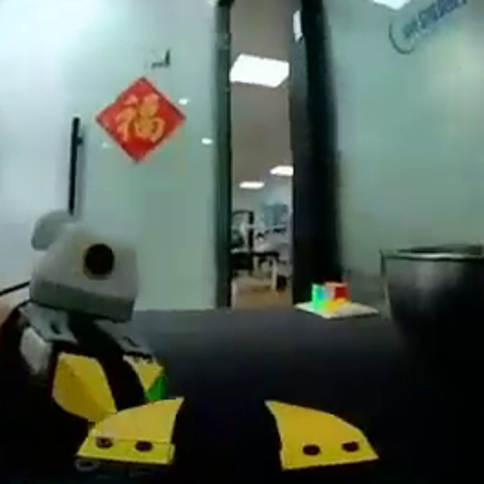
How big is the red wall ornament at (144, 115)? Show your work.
Physical span ≈ 33.3 cm
Opposite edges: (116, 142), (166, 96)
Apparent span = √((166 - 116)² + (142 - 96)²) = 68 px
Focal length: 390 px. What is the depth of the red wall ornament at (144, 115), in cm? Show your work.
Depth = focal length · physical span / apparent span = 390 · 33.3 / 68 = 191.0 cm
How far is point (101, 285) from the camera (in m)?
0.264
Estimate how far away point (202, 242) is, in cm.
181.2
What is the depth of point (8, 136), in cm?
176.3
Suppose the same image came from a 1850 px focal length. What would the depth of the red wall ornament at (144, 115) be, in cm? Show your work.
Depth = focal length · physical span / apparent span = 1850 · 33.3 / 68 = 906.0 cm
